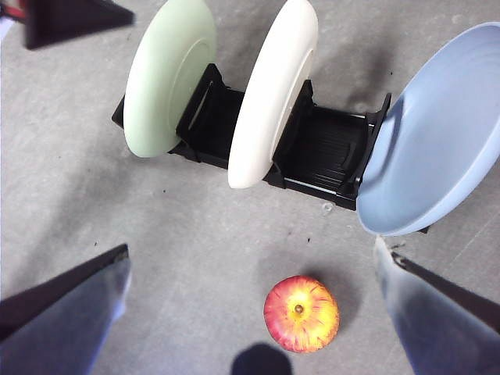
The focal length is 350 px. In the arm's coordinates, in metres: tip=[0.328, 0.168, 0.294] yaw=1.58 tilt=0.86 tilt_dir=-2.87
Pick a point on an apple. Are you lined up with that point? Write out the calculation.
Apple: pixel (302, 315)
Where the gripper would land if lowered straight down: (319, 314)
Offset right in the picture ~ -0.015 m
Offset up in the picture ~ 0.000 m
Picture right, in the arm's axes = (cos(yaw), sin(yaw)) = (cos(1.58), sin(1.58)) = (-0.009, 1.000)
Picture up, in the arm's axes = (-sin(yaw), cos(yaw)) = (-1.000, -0.009)
Move = offset right * picture right + offset up * picture up = -0.015 * (-0.009, 1.000) + 0.000 * (-1.000, -0.009) = (0.000, -0.015) m
New position = tip + move = (0.328, 0.168) + (0.000, -0.015) = (0.328, 0.153) m
Length of the move = sqrt(0.000**2 + (-0.015)**2) = 0.015 m
Lined up (within 0.02 m)? 0.015 < 0.02, so yes
